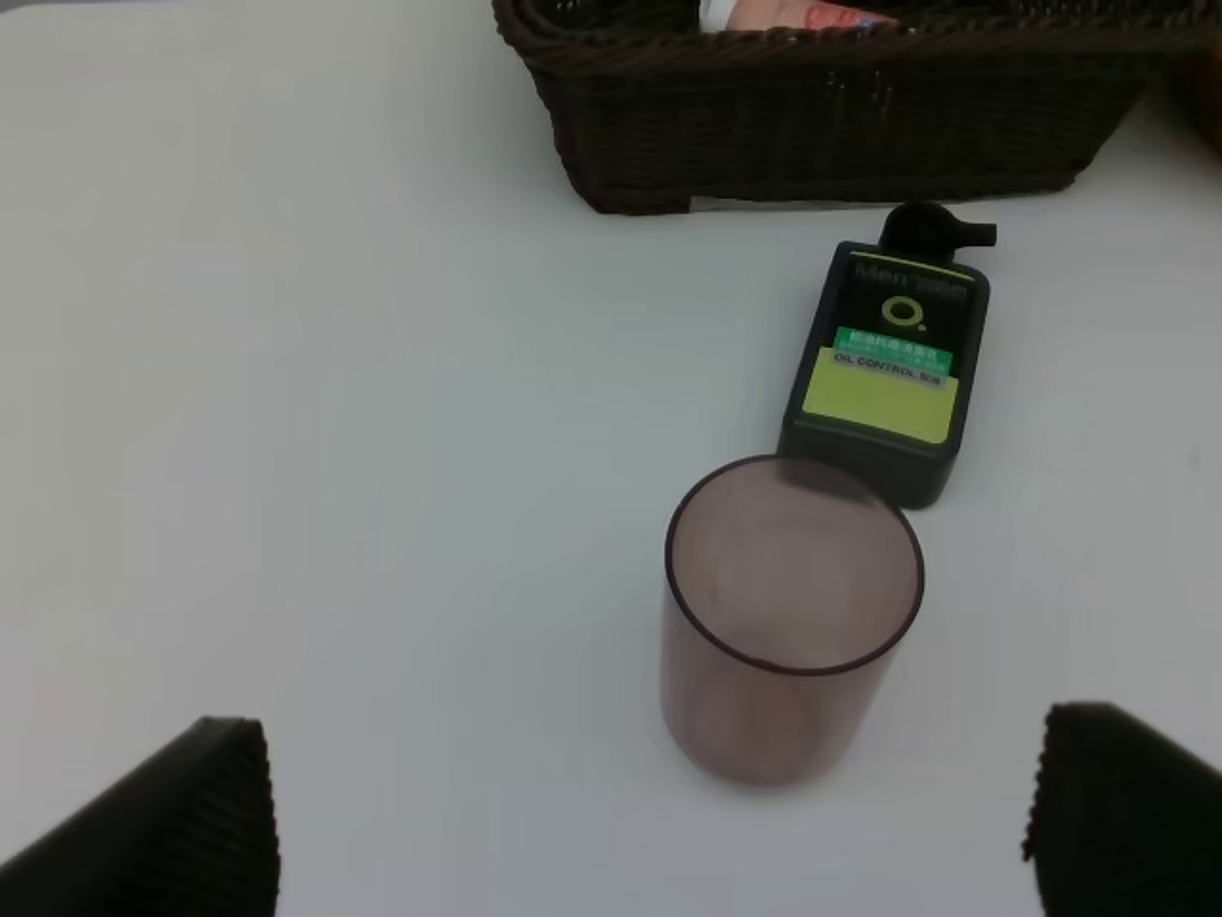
Width of the cup please. (Unit: centimetres) Return JSON.
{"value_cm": 6}
Report the depth value at the dark basket at (x=978, y=100). (Unit: centimetres) Return JSON.
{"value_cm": 49}
